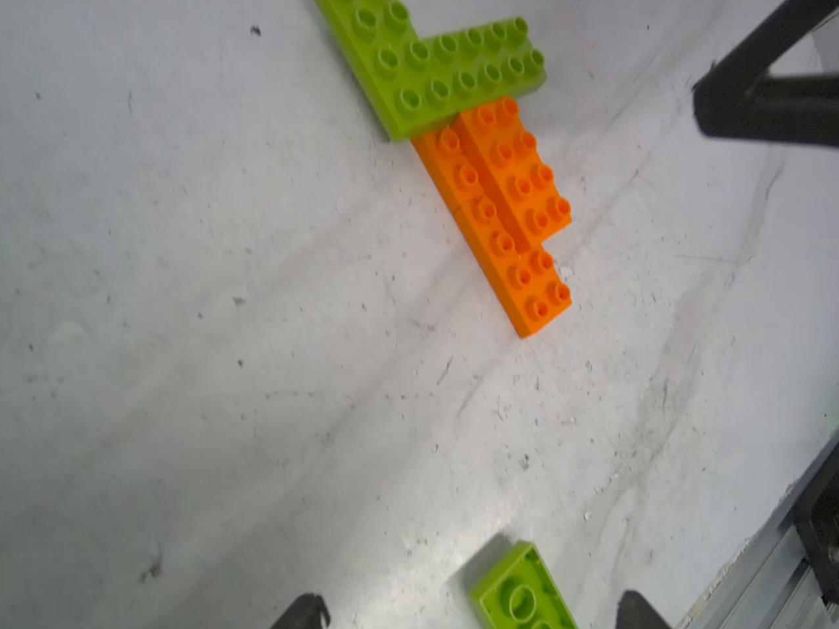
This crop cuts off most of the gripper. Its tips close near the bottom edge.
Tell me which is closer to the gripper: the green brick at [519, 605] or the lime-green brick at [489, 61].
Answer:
the green brick
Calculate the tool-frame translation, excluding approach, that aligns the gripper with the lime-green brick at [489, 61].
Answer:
right by 18 mm / up by 111 mm
